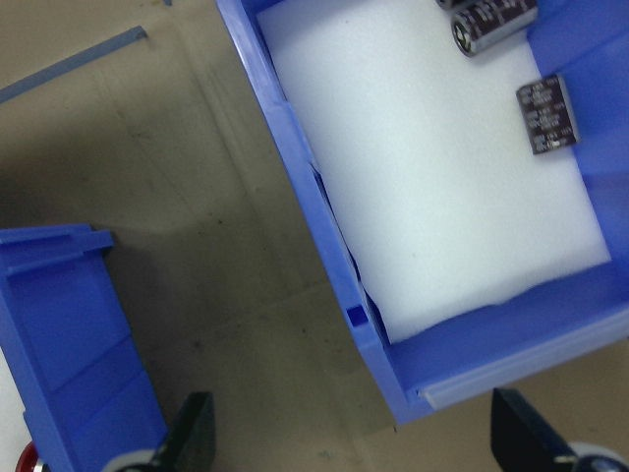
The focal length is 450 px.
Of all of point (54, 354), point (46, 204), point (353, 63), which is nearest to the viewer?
point (54, 354)

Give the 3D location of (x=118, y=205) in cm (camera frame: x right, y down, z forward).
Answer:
(-16.1, -2.4, 36.5)

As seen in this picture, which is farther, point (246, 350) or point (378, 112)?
point (246, 350)

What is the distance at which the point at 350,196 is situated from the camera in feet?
1.094

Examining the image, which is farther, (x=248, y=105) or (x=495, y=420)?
(x=248, y=105)

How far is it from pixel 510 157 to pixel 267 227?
189 millimetres

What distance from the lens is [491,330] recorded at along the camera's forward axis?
0.312 metres

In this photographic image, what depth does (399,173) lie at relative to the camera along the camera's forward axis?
33.2 centimetres

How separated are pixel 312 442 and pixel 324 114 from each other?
26.3cm

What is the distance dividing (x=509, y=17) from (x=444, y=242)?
0.157 metres

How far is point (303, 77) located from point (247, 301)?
0.178 metres

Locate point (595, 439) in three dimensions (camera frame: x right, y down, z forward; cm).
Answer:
(22.5, 16.6, 36.8)

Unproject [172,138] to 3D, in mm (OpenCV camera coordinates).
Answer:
(-115, -77, 359)

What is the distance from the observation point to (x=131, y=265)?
1.209ft

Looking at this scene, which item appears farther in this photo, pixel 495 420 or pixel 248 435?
pixel 248 435

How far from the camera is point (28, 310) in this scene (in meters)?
0.259

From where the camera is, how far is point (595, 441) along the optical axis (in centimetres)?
36.8

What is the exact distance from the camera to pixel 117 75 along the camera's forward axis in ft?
1.169

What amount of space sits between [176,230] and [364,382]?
0.640 feet

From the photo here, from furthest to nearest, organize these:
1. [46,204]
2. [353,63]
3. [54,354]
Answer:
[46,204] → [353,63] → [54,354]

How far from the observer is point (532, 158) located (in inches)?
12.92

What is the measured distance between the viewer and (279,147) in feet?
0.742

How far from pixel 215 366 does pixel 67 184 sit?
0.190 m
